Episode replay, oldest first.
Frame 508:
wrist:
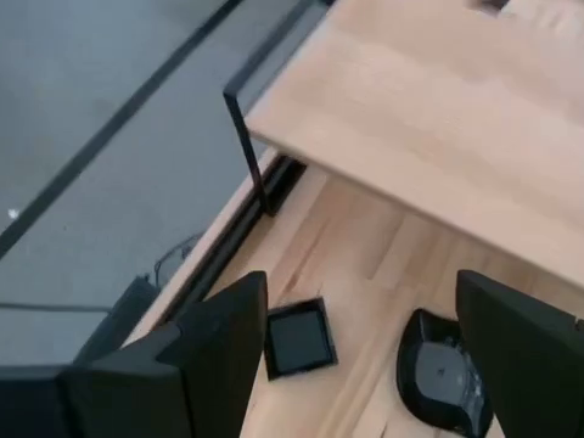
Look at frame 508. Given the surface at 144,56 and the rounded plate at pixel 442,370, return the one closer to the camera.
rounded plate at pixel 442,370
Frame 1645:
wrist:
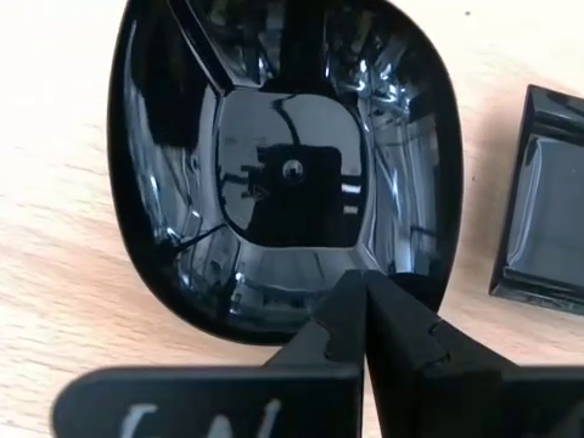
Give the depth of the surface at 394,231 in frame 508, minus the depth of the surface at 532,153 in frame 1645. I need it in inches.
11.2
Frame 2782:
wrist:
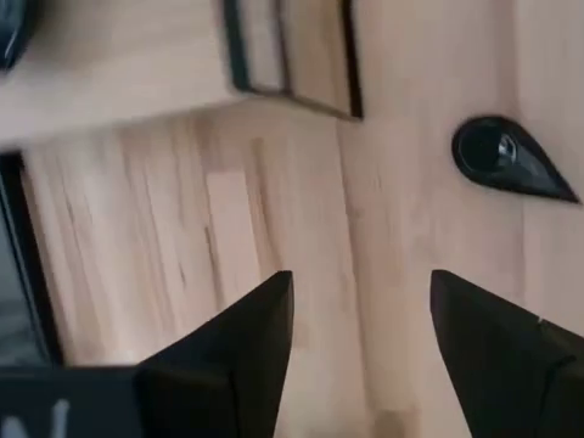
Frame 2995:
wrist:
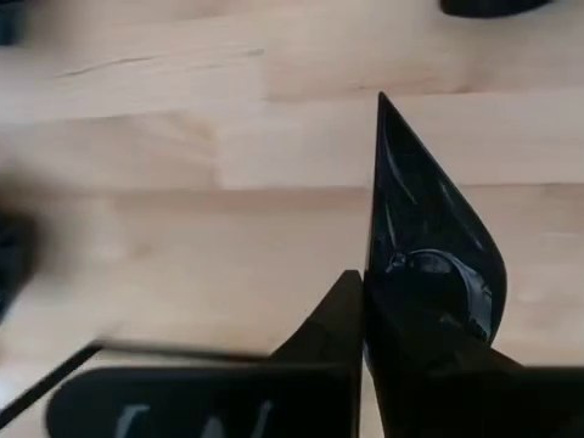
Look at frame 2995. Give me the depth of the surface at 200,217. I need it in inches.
10.0
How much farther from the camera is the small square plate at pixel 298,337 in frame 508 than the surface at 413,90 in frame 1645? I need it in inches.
9.5
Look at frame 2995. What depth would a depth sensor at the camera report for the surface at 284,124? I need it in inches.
8.7
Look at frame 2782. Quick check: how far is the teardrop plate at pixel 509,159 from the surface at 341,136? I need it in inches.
5.2
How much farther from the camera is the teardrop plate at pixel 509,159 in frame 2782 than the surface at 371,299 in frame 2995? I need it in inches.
7.3
